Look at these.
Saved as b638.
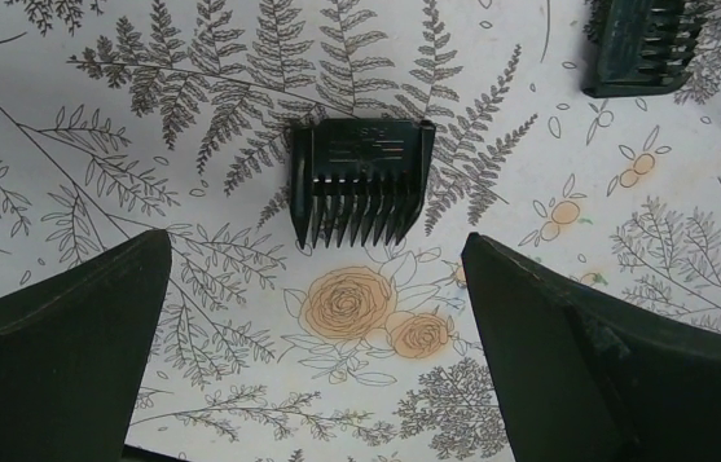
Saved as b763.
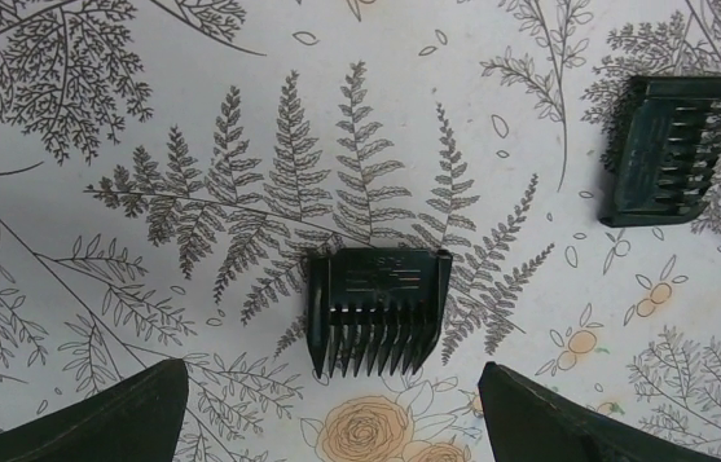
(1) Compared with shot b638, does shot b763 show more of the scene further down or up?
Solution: up
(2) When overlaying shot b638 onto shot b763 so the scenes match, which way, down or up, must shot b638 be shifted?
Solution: down
